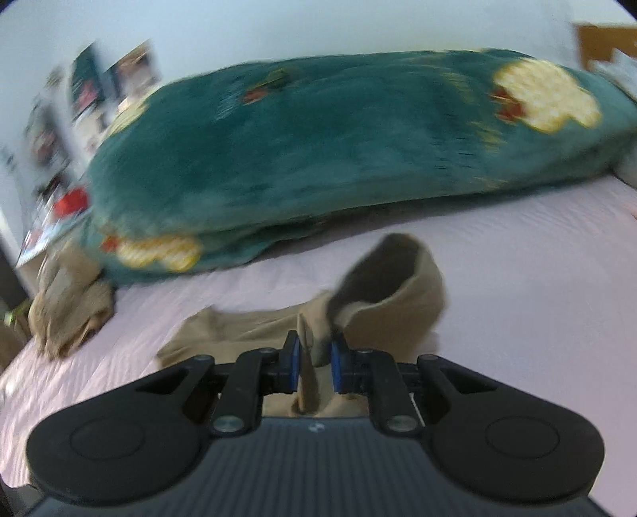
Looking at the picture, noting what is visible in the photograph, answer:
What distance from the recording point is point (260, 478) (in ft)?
0.137

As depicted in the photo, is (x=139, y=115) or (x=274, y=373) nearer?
(x=274, y=373)

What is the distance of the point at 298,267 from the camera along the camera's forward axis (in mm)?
479

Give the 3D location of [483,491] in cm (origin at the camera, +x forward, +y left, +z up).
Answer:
(3.3, -2.9, -3.8)

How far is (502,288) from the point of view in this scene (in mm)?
307

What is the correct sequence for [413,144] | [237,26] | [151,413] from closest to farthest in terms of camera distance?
[151,413], [413,144], [237,26]

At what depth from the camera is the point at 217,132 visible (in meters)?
0.457

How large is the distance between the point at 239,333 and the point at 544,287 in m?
0.387

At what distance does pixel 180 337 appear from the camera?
1.152ft

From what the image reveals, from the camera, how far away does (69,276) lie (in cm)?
55.4

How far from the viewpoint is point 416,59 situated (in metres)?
0.457

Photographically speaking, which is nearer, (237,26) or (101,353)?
(101,353)

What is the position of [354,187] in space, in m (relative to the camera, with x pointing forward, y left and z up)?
(0.437, -0.063, 0.118)

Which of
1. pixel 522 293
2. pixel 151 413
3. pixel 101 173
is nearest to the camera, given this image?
pixel 151 413

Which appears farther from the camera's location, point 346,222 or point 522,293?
point 346,222

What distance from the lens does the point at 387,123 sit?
41.6 cm

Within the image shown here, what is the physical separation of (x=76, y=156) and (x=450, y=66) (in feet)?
6.030

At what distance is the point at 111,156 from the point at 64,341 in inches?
15.76

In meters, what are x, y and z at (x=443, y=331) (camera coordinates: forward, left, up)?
(0.290, -0.139, -0.070)

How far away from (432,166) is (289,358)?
1.377 feet

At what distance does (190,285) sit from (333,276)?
0.277 m

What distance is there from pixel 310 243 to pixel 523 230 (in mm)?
368

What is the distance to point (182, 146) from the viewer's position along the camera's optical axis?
456mm
